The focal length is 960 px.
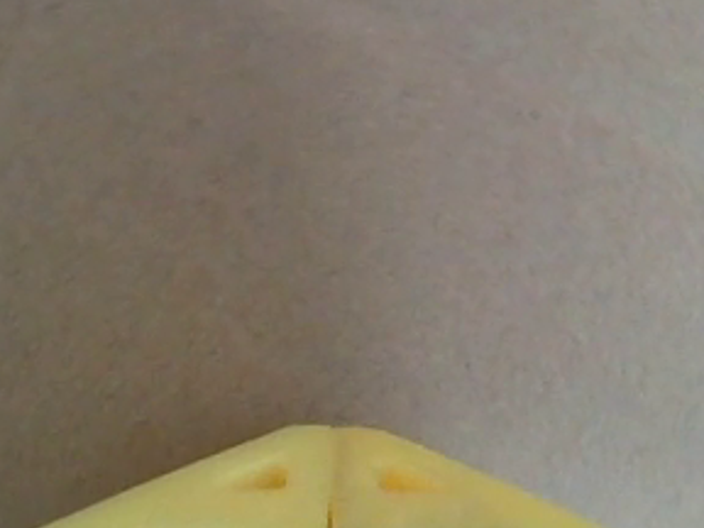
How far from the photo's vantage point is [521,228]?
0.331ft

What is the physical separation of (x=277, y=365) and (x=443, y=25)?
0.119 ft

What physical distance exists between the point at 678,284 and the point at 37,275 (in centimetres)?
7.2

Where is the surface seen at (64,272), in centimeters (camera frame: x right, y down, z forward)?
(-2.5, 0.1, 8.2)

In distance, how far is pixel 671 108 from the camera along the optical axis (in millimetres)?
105

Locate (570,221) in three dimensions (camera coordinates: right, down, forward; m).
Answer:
(0.023, -0.005, 0.103)

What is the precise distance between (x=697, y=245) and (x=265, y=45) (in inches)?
2.28

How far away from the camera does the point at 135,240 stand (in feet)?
0.275

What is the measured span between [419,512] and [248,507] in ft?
0.044

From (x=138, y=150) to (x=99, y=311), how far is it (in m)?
0.015

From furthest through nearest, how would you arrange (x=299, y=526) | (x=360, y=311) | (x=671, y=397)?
(x=671, y=397)
(x=360, y=311)
(x=299, y=526)

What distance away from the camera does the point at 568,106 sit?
10.0 cm

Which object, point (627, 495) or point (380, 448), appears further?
point (627, 495)

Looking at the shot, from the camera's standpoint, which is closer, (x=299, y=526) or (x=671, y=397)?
(x=299, y=526)

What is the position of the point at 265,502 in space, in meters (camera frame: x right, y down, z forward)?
(-0.007, 0.019, 0.077)

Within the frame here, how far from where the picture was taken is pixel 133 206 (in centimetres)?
8.3

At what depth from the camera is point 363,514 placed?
7.5cm

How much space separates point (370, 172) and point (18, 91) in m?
0.033

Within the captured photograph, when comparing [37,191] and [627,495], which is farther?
[627,495]

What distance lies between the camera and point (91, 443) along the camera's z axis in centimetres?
8.7

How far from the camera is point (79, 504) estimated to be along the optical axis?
88mm

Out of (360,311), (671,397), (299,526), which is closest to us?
(299,526)

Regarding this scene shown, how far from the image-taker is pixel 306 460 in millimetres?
84
